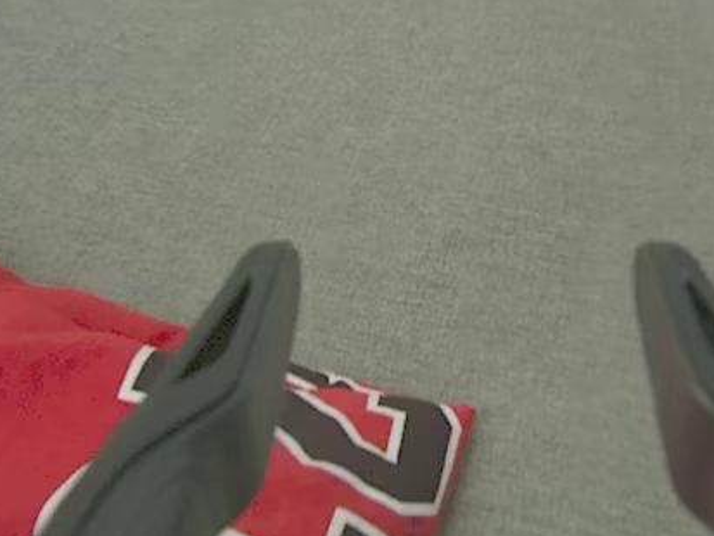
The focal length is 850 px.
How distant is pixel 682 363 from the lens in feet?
0.28

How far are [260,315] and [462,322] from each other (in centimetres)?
15.6

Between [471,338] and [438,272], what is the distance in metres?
0.03

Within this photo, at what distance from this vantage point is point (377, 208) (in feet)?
0.92

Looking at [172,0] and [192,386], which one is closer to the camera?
[192,386]

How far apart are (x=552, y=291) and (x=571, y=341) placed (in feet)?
0.06

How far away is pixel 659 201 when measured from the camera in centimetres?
26.7

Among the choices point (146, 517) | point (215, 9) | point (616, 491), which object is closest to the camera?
point (146, 517)

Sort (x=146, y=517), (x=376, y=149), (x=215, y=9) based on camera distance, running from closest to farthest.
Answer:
(x=146, y=517)
(x=376, y=149)
(x=215, y=9)

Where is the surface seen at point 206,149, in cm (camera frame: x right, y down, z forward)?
(-5.3, -4.3, 30.9)

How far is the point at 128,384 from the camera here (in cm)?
20.7

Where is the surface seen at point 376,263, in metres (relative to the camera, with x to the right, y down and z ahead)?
(0.006, -0.002, 0.265)

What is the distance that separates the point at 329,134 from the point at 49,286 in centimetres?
10.6

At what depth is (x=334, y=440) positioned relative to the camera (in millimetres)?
200

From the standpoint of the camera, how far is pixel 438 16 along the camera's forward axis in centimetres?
35.6

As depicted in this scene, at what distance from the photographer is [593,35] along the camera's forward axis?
33.7cm

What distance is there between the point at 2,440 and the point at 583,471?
0.14 m

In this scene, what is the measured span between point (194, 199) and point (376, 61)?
0.315 feet

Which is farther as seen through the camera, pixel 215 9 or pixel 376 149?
pixel 215 9

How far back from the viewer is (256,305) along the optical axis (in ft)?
0.32

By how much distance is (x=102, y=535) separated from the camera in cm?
7.2

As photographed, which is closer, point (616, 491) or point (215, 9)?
point (616, 491)

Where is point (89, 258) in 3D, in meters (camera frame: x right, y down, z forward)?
(-0.085, -0.004, 0.282)
